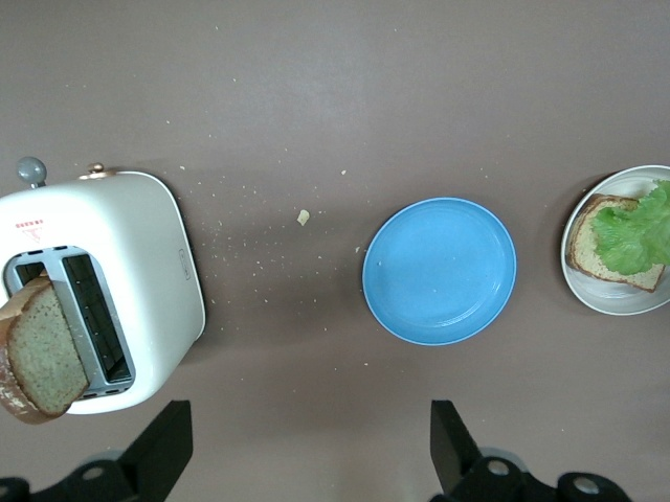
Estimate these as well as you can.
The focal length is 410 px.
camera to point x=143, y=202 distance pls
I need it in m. 0.416 metres
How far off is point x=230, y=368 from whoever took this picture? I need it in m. 0.565 metres
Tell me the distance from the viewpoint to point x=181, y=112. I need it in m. 0.475 metres
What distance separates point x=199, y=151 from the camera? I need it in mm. 487 millimetres
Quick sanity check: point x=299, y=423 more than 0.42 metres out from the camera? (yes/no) yes
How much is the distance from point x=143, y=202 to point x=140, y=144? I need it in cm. 10.8 centimetres
